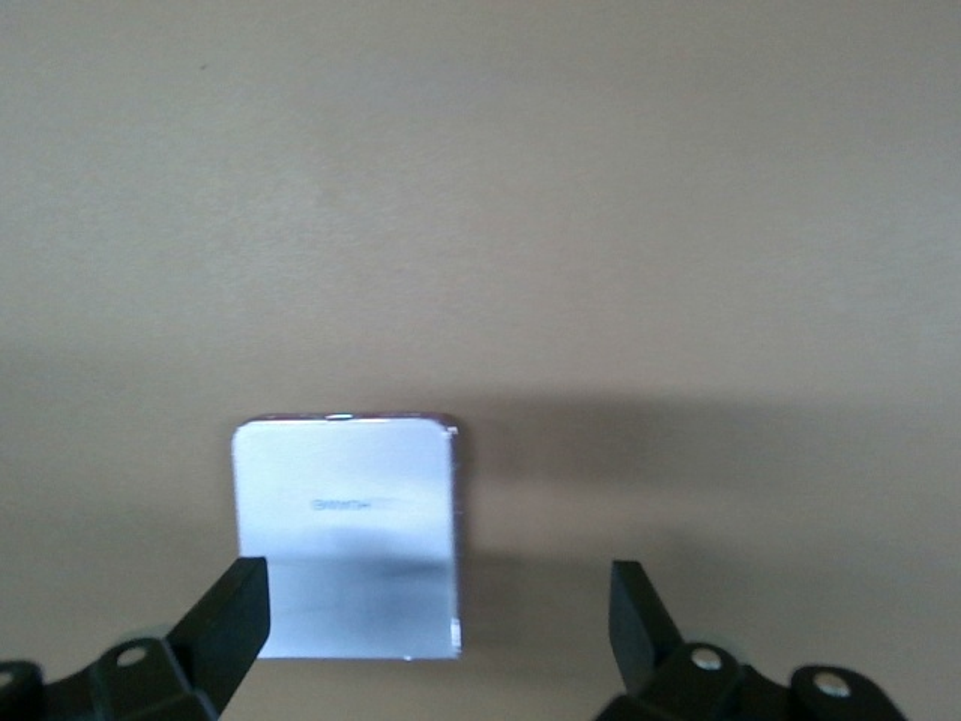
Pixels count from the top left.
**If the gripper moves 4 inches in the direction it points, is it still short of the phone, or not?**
no

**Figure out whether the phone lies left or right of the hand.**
left

